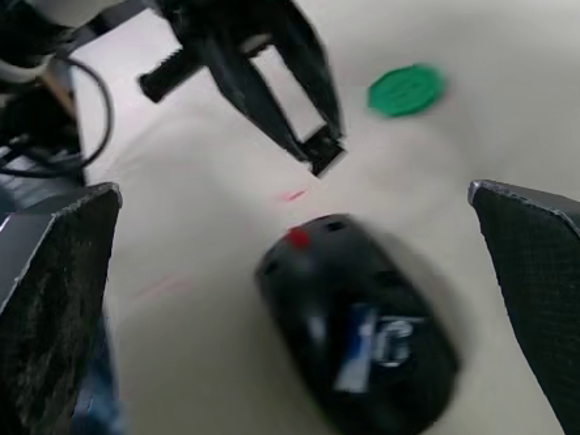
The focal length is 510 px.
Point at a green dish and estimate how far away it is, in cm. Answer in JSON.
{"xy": [402, 89], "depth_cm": 31.7}
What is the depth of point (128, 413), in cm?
24.3
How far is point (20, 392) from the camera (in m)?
0.062
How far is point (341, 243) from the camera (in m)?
0.227
